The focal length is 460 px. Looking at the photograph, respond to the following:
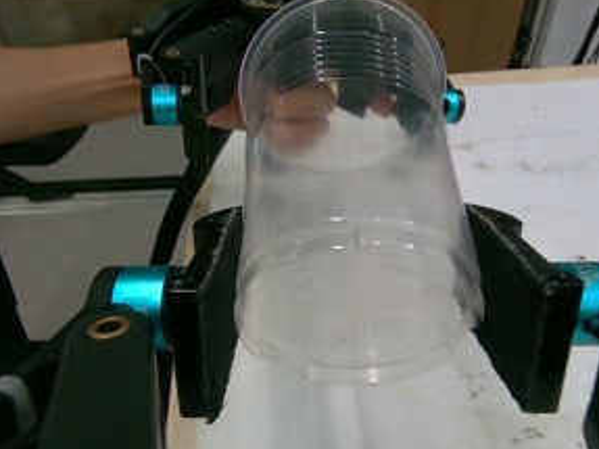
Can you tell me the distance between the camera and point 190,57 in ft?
0.555

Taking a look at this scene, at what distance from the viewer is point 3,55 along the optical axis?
32.0 cm

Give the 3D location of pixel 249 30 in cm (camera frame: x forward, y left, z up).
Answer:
(20.1, 2.2, 8.6)

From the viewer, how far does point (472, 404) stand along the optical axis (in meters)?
0.230

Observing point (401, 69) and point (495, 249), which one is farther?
point (401, 69)

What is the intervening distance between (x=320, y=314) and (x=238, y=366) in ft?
0.605

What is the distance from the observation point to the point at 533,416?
0.223m

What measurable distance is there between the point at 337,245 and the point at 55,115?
32.7 cm

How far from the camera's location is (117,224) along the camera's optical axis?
4.612ft

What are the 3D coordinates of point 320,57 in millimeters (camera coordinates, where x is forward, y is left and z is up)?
(108, -5, 40)

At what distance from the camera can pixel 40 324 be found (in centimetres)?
110.8

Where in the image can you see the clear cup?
[353, 209]

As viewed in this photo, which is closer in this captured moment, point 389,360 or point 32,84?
point 389,360

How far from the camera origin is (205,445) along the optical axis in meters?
0.219

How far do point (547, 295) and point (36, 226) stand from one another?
62.67 inches

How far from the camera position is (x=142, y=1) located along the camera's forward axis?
2.368 m

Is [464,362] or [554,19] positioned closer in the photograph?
[464,362]

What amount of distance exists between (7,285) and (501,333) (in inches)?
22.96
